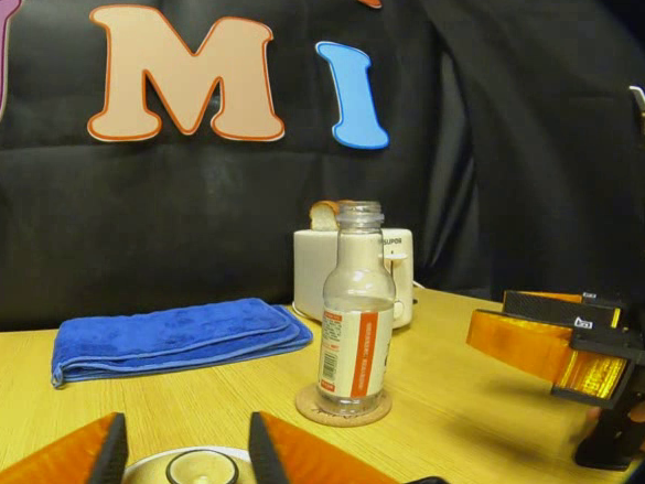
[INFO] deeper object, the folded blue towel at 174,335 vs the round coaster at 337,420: the folded blue towel
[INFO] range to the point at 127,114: 46.1 cm
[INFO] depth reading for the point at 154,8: 46.6 cm
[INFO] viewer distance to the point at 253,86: 58.6 cm
